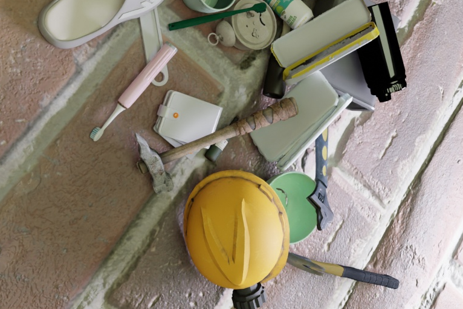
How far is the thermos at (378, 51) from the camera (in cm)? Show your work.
Opposite edges: (368, 6), (391, 99)
True size across the view ~ 19.7 cm
Size in the image = sqrt((391 - 368)**2 + (99 - 6)**2) = 96 px
Focal length ~ 550 px
Distance = focal length * true size / size in the image = 550 * 19.7 / 96 = 112.9 cm
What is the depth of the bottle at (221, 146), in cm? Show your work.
Opposite edges: (238, 116), (208, 160)
True size across the view ~ 10.6 cm
Size in the image = sqrt((238 - 208)**2 + (160 - 116)**2) = 53 px
Distance = focal length * true size / size in the image = 550 * 10.6 / 53 = 110.0 cm
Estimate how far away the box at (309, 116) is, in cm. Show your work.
Opposite edges: (330, 84), (263, 157)
True size across the view ~ 20.2 cm
Size in the image = sqrt((330 - 263)**2 + (157 - 84)**2) = 99 px
Distance = focal length * true size / size in the image = 550 * 20.2 / 99 = 112.2 cm
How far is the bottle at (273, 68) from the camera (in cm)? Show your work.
Opposite edges: (279, 19), (273, 99)
True size across the view ~ 16.6 cm
Size in the image = sqrt((279 - 273)**2 + (99 - 19)**2) = 80 px
Distance = focal length * true size / size in the image = 550 * 16.6 / 80 = 114.1 cm
